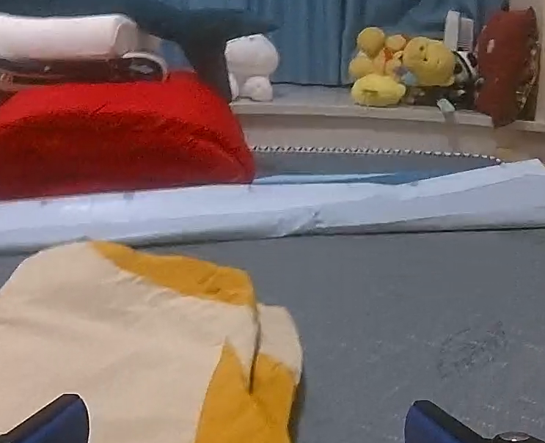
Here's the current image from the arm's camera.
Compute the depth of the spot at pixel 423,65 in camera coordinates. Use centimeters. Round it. 166
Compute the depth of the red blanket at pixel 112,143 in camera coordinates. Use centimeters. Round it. 106
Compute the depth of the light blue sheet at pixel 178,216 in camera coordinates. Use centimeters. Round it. 99
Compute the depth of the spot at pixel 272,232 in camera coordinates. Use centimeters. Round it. 98
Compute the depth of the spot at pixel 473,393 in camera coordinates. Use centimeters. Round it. 54
